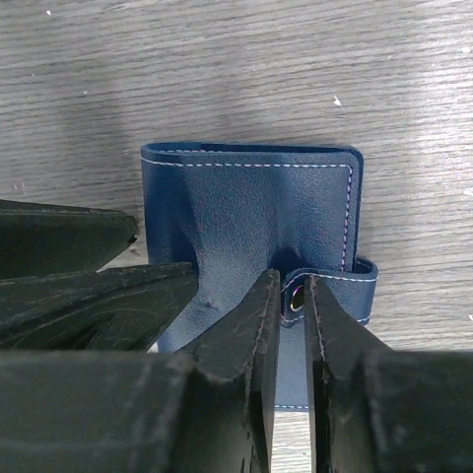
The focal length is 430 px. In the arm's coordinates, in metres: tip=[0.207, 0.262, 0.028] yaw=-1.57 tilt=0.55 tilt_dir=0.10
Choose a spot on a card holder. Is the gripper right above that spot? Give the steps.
Card holder: at (250, 202)
Going straight down, the gripper lands at: (296, 264)
Gap right in the picture ≈ -0.015 m
Gap up in the picture ≈ 0.028 m
Picture right, in the arm's axes = (cos(yaw), sin(yaw)) = (cos(-1.57), sin(-1.57)) = (0.001, -1.000)
Picture up, in the arm's axes = (-sin(yaw), cos(yaw)) = (1.000, 0.001)
Move = gap right × picture right + gap up × picture up = -0.015 × (0.001, -1.000) + 0.028 × (1.000, 0.001) = (0.028, 0.015) m
Goal = tip + move = (0.207, 0.262) + (0.028, 0.015) = (0.235, 0.277) m
Distance to move = √(0.028² + 0.015²) = 0.032 m
Lined up (within 0.02 m)? 0.032 ≥ 0.02, so no
